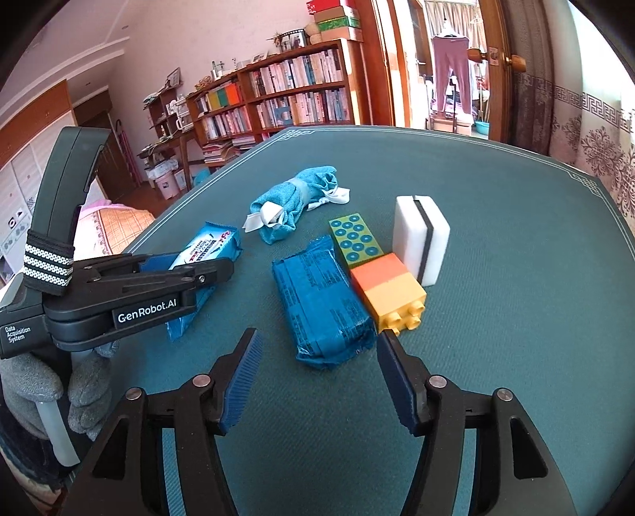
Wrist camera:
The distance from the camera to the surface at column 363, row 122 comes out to 125.4 centimeters.
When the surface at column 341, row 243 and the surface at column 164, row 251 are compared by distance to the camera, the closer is the surface at column 341, row 243.
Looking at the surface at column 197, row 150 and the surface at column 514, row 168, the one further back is the surface at column 197, row 150.
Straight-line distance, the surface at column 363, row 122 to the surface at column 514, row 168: 122.8 centimeters.
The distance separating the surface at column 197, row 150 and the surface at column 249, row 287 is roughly 253.1 centimeters.
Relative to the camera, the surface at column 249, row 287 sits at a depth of 20.3 centimeters.
